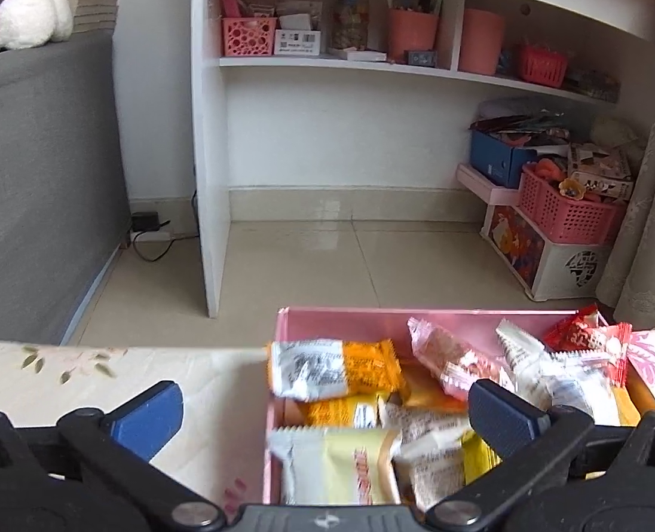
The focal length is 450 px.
Q: Depth to the pink box at [424, 318], please.
A: 11.8 inches.
Q: the depth at pixel [235, 463]?
A: 9.4 inches.
Q: Does pixel [126, 414] lie beyond 2.1 inches of the camera? (yes/no)
A: Yes.
Q: For pixel [255, 483] and pixel [524, 207], which is farther from the camera?
A: Pixel [524, 207].
Q: Calculate the distance from the pink box at [424, 318] to pixel [524, 207].
A: 30.8 inches.
